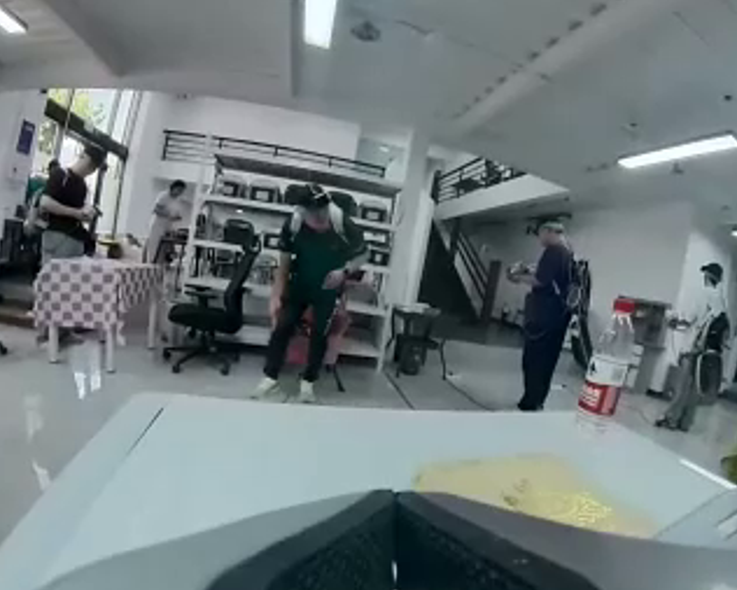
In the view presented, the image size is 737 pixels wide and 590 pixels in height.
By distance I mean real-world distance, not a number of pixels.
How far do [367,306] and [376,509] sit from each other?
351.8 cm

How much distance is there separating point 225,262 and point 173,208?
5.771 ft

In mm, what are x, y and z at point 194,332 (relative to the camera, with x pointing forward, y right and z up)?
(2925, -1528, -314)

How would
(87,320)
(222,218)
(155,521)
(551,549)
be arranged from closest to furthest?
(551,549)
(155,521)
(87,320)
(222,218)

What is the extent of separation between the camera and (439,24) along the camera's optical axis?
7.335 ft

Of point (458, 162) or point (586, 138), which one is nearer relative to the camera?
point (586, 138)

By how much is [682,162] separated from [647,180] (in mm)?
678

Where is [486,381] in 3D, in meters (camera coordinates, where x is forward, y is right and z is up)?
(3.509, 1.241, -0.908)

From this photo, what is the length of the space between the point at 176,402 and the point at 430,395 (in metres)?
2.748

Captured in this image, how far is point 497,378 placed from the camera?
3612 millimetres

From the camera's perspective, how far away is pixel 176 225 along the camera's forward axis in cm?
433.0

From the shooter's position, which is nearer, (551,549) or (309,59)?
(551,549)

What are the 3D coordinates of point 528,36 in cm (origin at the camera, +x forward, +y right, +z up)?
(213.0, 113.5, 192.2)

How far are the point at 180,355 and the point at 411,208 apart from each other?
279.3cm

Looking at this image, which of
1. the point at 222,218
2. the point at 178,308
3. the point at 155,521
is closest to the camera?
the point at 155,521

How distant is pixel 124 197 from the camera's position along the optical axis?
205.65 inches

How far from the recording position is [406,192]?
12.637ft

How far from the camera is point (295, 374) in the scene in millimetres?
2908

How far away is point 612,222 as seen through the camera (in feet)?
14.743

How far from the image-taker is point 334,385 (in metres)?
2.839

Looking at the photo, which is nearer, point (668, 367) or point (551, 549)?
point (551, 549)

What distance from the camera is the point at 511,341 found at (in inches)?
193.10

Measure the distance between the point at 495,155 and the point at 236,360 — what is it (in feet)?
12.399
